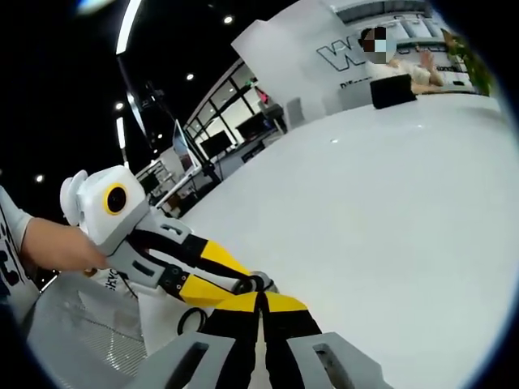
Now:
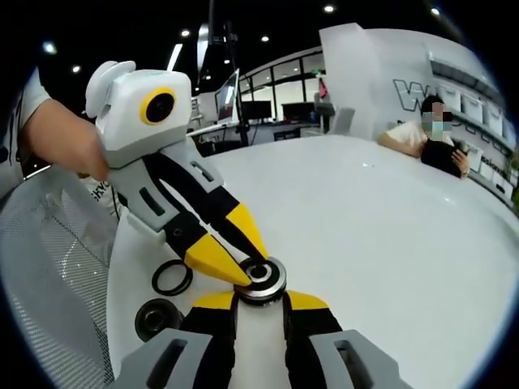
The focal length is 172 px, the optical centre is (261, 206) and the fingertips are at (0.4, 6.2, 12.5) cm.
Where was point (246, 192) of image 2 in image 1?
[226, 226]
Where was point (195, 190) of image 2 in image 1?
[172, 246]
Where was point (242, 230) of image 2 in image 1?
[216, 261]
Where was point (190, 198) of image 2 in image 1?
[174, 253]
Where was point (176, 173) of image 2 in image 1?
[154, 239]
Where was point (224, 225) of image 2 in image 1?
[204, 263]
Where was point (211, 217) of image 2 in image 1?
[193, 261]
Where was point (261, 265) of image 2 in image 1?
[247, 282]
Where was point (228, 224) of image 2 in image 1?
[205, 261]
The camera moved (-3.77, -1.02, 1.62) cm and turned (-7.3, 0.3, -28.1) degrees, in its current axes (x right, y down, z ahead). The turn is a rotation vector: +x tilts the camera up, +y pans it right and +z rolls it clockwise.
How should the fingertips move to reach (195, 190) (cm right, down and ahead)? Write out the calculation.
Same point in image 1: (172, 246)
Lens distortion: too large to triangulate
Depth by eye: about 13.4 cm
Right of the camera: about -5.4 cm
Down from the camera: about -1.3 cm
Offset = (right, down, depth) - fingertips = (-5.4, -1.3, 13.4) - (0.4, 6.2, 12.5) = (-5.8, -7.5, 0.9) cm
If I closed now, would that point be between the fingertips? no
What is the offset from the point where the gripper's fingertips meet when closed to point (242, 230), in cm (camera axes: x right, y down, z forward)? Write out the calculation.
Same point in image 1: (216, 261)
Lens distortion: too large to triangulate
Depth by eye: about 13.1 cm
Right of the camera = (x - centre x) * depth / focal length = (242 - 261) * 13.1 / 172 = -1.4 cm
Down from the camera = (y - centre y) * depth / focal length = (230 - 206) * 13.1 / 172 = 1.8 cm
Offset = (right, down, depth) - fingertips = (-1.4, 1.8, 13.1) - (0.4, 6.2, 12.5) = (-1.8, -4.4, 0.6) cm
If I closed now, would that point be between the fingertips? no
